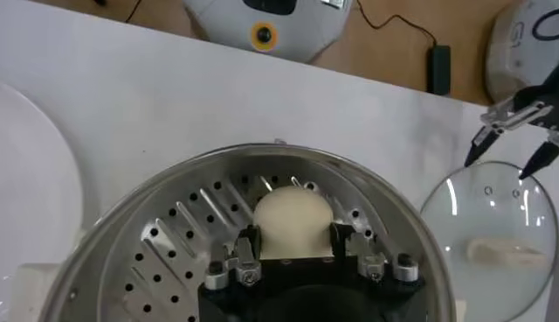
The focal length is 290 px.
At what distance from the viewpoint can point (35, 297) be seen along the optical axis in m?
0.19

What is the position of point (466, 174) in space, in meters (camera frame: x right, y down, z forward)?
(0.302, 0.013, 0.467)

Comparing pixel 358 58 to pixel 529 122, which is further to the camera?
pixel 358 58

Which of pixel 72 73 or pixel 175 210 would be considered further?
pixel 72 73

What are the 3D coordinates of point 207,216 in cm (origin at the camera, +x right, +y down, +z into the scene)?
(-6.7, 4.5, 25.9)

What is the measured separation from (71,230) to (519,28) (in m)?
1.62

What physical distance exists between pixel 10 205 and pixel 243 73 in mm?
335

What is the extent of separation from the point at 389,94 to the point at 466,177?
0.19 meters

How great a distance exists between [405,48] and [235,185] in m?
1.25

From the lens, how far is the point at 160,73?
37.7 centimetres

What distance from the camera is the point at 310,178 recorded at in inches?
10.65

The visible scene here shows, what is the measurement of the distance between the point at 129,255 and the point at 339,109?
32.7 cm

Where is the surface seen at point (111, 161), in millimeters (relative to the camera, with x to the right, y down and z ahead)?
(-225, -7, 377)

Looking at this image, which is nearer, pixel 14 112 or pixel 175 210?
pixel 175 210

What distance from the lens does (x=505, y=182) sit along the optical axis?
0.48 meters

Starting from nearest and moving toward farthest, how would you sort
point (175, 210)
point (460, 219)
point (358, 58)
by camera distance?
1. point (175, 210)
2. point (460, 219)
3. point (358, 58)

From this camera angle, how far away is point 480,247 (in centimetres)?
44.7

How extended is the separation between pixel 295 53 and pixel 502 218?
70.1 cm

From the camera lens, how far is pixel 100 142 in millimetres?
372

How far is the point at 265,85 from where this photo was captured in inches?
16.00

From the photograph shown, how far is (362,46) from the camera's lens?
3.938ft

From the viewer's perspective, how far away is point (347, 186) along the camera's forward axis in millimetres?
270

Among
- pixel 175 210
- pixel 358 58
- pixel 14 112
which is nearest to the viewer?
pixel 175 210
